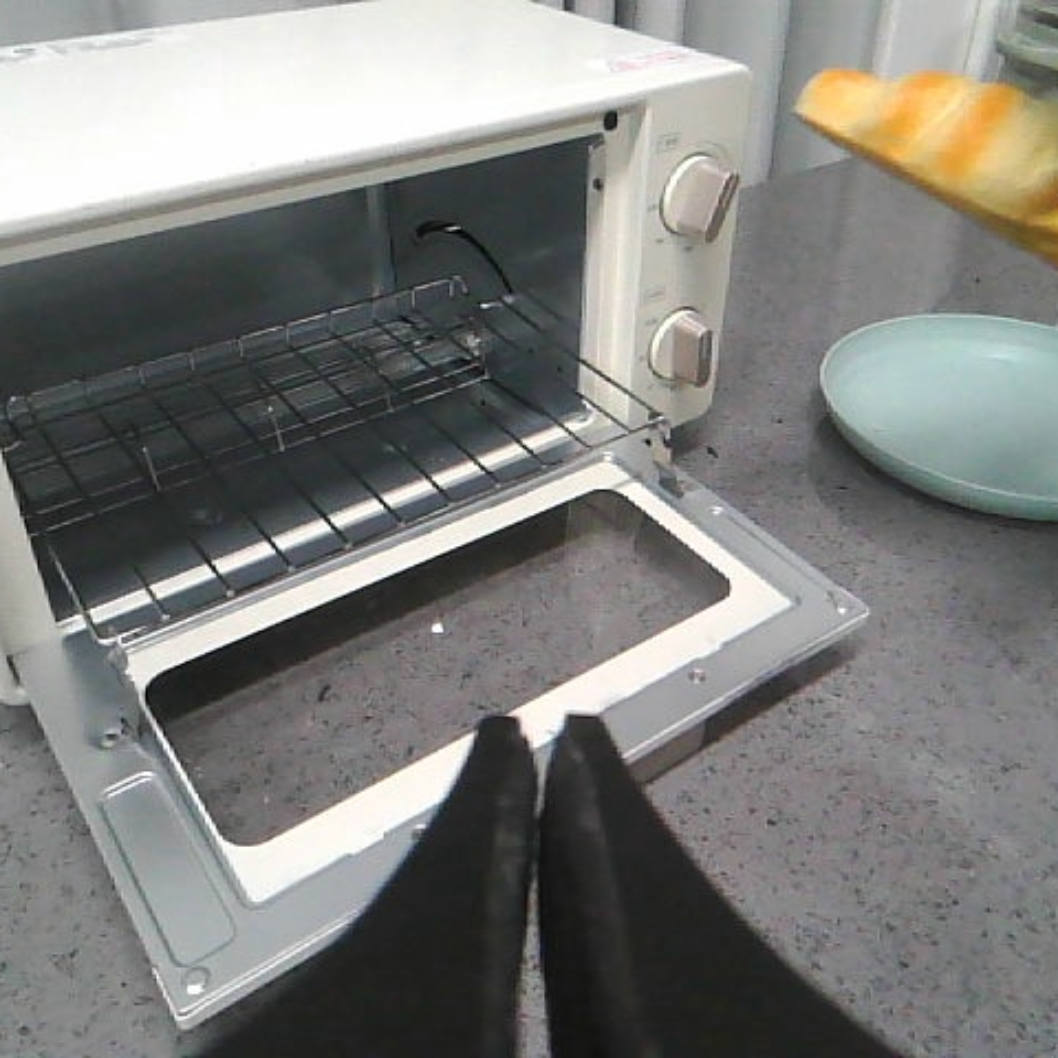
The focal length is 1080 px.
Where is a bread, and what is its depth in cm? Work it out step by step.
Position in the image: (992, 148)
Endpoints: (986, 223), (1052, 103)
Size in the image = √((1052 - 986)² + (223 - 103)²) = 137 px
Real size ≈ 4.5 cm
Depth = focal length × real size / size in the image = 1080 × 4.5 / 137 = 35.5 cm
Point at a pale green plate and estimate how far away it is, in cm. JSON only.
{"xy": [1003, 417], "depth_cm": 61.3}
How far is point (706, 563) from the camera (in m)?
0.462
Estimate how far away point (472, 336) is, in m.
0.596
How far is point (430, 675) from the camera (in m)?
0.447
